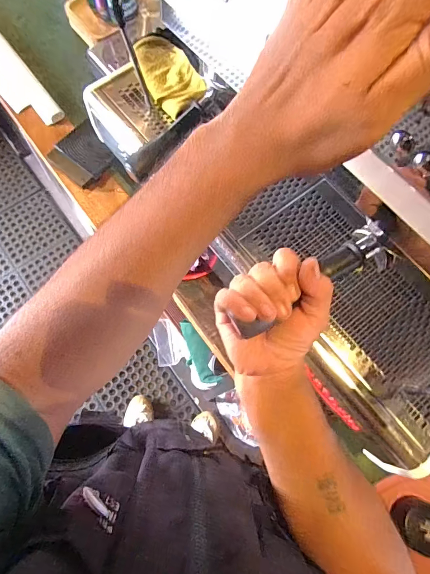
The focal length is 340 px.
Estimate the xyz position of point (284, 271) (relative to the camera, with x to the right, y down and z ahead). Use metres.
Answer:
(0.058, -0.013, 0.308)

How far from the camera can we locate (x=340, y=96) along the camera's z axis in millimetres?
172

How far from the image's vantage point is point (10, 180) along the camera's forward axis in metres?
1.68

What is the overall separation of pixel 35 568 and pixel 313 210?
469mm

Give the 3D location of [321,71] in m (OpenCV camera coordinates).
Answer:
(0.050, -0.103, 0.177)

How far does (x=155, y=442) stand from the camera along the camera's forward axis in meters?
0.39

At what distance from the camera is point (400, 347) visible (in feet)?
1.43

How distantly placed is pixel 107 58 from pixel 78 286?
2.321 feet

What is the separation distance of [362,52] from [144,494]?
324 mm

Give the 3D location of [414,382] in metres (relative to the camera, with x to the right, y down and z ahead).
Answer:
(0.228, 0.113, 0.421)

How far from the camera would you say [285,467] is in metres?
0.33

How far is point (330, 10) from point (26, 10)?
3.138 ft

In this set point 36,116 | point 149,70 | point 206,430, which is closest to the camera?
point 149,70

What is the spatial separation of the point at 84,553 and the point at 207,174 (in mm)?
234

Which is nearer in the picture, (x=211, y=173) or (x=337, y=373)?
(x=211, y=173)

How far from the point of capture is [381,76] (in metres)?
0.17

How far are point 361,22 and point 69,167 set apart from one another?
0.59m

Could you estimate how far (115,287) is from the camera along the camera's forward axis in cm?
21.1

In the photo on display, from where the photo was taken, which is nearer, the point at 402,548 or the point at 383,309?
the point at 402,548

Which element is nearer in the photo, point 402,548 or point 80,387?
point 80,387

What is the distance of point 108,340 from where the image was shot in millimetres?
226

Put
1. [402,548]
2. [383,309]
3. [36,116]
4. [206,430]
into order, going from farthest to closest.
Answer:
[206,430] > [36,116] > [383,309] > [402,548]

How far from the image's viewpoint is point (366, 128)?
0.576ft
